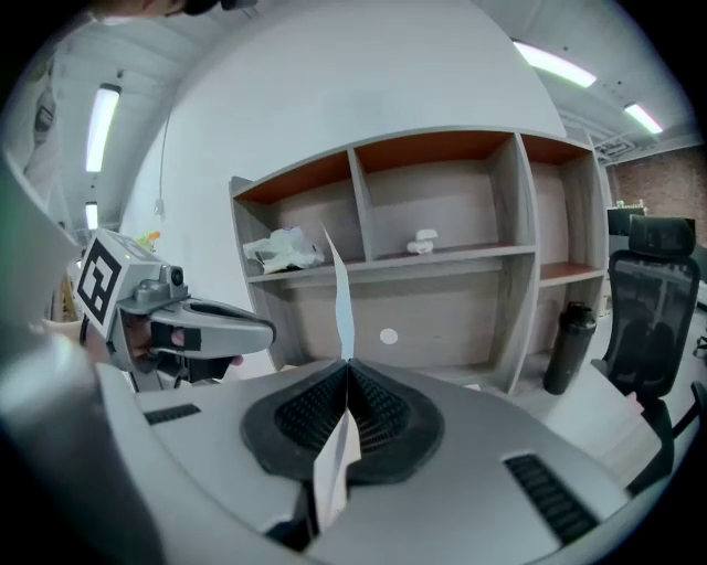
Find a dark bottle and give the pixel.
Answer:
[562,345]

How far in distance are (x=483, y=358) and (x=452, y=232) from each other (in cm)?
37.1

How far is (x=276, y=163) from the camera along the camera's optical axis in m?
0.426

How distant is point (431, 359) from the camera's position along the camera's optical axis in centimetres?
42.9

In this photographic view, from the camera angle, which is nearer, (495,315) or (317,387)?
(317,387)

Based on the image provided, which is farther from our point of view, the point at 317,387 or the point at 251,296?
the point at 251,296

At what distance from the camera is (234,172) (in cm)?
47.5

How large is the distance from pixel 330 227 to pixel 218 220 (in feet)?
1.666

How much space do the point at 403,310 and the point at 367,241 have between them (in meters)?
0.231

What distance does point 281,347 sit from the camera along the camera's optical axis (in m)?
0.459

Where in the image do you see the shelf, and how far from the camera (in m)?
(486, 321), 0.364 m

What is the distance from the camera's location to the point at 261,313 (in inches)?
16.03

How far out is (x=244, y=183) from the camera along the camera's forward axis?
0.366 metres

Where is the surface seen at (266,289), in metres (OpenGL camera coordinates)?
(-0.236, -0.027, -0.434)

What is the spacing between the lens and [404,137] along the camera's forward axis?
22.2 centimetres

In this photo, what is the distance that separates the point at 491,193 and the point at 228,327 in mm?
521

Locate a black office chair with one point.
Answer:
[654,290]

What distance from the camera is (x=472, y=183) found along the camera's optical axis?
306 mm

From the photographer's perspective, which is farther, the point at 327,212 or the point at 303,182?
the point at 327,212

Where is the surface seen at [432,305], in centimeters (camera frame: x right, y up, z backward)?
(20.5, -6.4, -39.7)

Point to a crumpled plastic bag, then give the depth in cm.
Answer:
[284, 248], 32.9 cm
